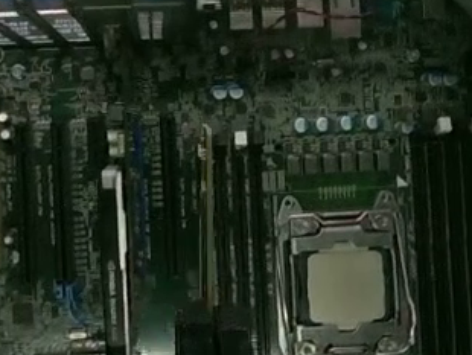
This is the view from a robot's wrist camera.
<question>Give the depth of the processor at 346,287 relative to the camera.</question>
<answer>33.7 centimetres</answer>
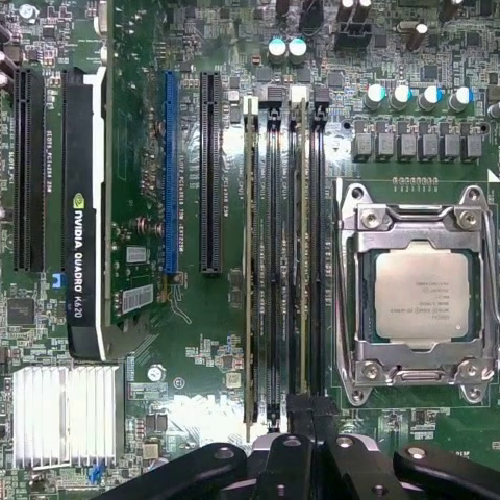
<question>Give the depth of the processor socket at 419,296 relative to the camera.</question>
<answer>18.7 centimetres</answer>
